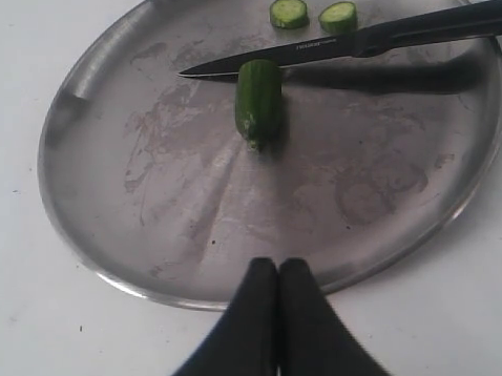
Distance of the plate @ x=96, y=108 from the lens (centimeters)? 31.5 centimeters
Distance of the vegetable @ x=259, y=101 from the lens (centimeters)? 26.6 centimeters
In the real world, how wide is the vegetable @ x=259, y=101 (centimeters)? 2.5 centimeters
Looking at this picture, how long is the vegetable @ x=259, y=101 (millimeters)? 51 millimeters
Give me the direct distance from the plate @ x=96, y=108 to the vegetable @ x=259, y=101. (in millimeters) 112 millimeters
